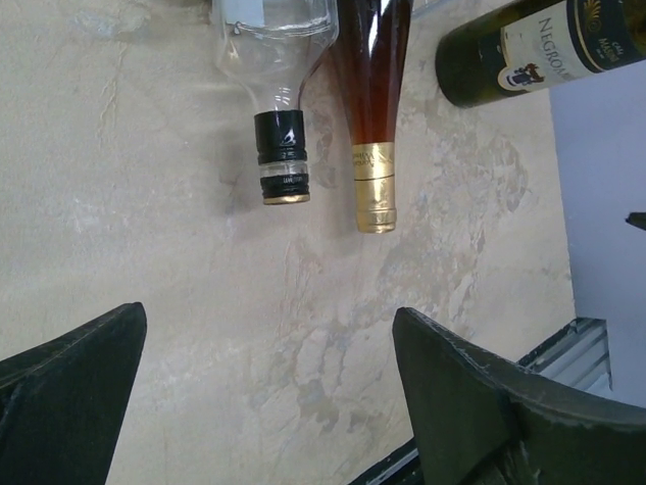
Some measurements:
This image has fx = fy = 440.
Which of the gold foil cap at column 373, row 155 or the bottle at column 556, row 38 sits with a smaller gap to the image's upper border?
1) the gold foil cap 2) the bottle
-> 2)
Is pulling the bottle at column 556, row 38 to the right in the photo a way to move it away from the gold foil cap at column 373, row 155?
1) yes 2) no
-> 1)
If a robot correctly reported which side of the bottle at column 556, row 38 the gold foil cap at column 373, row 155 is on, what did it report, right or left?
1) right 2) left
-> 2)
